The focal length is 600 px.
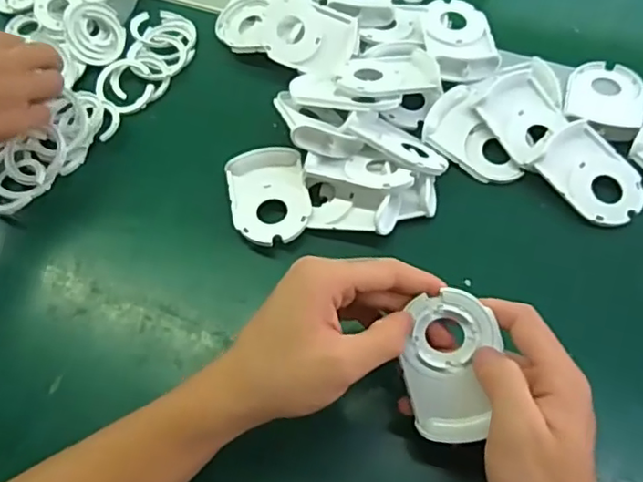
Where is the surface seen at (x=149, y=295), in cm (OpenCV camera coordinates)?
(-12.5, 4.0, 42.6)

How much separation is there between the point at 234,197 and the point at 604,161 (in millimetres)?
277

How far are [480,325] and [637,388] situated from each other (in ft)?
0.411

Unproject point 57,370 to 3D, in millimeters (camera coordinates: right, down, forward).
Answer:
(-178, 88, 396)

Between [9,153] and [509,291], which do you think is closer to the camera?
[509,291]

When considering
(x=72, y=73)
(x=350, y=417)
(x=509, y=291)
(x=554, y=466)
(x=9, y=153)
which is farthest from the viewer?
(x=72, y=73)

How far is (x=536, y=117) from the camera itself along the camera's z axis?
47.0cm

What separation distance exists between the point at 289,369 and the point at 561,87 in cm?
34.9

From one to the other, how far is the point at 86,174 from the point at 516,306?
35.5 cm

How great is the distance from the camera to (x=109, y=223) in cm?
46.4

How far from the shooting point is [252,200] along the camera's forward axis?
0.448 meters

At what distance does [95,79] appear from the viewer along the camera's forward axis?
1.735 feet

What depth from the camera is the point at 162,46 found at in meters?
0.549

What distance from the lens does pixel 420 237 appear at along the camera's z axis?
447 mm

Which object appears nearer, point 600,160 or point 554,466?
point 554,466

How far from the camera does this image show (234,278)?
0.433m

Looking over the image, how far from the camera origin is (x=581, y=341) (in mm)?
394

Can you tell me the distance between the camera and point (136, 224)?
0.463 metres

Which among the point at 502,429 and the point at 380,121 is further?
the point at 380,121

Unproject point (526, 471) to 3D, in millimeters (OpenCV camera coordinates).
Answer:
(96, 108, 282)

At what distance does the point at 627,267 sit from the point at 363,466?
0.740 feet

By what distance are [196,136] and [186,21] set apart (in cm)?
13.2

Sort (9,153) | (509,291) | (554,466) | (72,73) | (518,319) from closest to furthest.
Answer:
(554,466) → (518,319) → (509,291) → (9,153) → (72,73)
